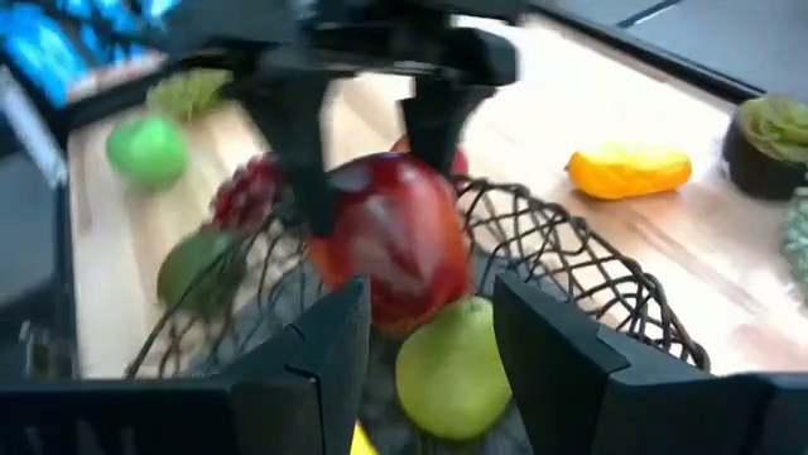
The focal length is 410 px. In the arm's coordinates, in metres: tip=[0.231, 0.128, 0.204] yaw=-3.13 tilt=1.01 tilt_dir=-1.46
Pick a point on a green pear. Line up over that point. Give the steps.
Green pear: at (452, 387)
Where the gripper would land: (462, 424)
Gap right in the picture: about -0.004 m
Gap up in the picture: about 0.017 m
Picture right, in the arm's axes = (cos(yaw), sin(yaw)) = (cos(-3.13), sin(-3.13)) = (-1.000, -0.012)
Picture up, in the arm's axes = (-sin(yaw), cos(yaw)) = (0.012, -1.000)
Move = gap right * picture right + gap up * picture up = -0.004 * (-1.000, -0.012) + 0.017 * (0.012, -1.000) = (0.004, -0.017) m
Goal = tip + move = (0.231, 0.128) + (0.004, -0.017) = (0.235, 0.111) m
Length of the move = sqrt(0.004^2 + (-0.017)^2) = 0.017 m
Lined up before the move (within 0.02 m)? 0.017 < 0.02, so yes
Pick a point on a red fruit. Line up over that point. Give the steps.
Red fruit: at (397, 240)
Where the gripper would land: (462, 424)
Gap right in the picture: about -0.019 m
Gap up in the picture: about 0.049 m
Picture right, in the arm's axes = (cos(yaw), sin(yaw)) = (cos(-3.13), sin(-3.13)) = (-1.000, -0.012)
Picture up, in the arm's axes = (-sin(yaw), cos(yaw)) = (0.012, -1.000)
Move = gap right * picture right + gap up * picture up = -0.019 * (-1.000, -0.012) + 0.049 * (0.012, -1.000) = (0.020, -0.049) m
Goal = tip + move = (0.231, 0.128) + (0.020, -0.049) = (0.251, 0.079) m
Length of the move = sqrt(0.020^2 + (-0.049)^2) = 0.053 m
Lined up before the move (within 0.02 m)? 0.053 >= 0.02, so no
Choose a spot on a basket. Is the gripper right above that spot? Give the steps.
Basket: at (532, 240)
Where the gripper would land: (462, 424)
Gap right in the picture: about 0.077 m
Gap up in the picture: about 0.177 m
Picture right, in the arm's axes = (cos(yaw), sin(yaw)) = (cos(-3.13), sin(-3.13)) = (-1.000, -0.012)
Picture up, in the arm's axes = (-sin(yaw), cos(yaw)) = (0.012, -1.000)
Move = gap right * picture right + gap up * picture up = 0.077 * (-1.000, -0.012) + 0.177 * (0.012, -1.000) = (-0.075, -0.178) m
Goal = tip + move = (0.231, 0.128) + (-0.075, -0.178) = (0.156, -0.050) m
Length of the move = sqrt((-0.075)^2 + (-0.178)^2) = 0.193 m
Lined up (within 0.02 m)? 0.193 >= 0.02, so no
